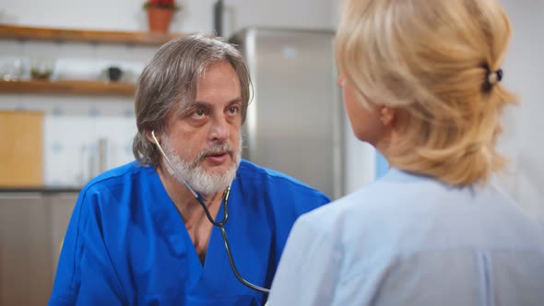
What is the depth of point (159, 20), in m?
3.703
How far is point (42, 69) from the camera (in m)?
3.518
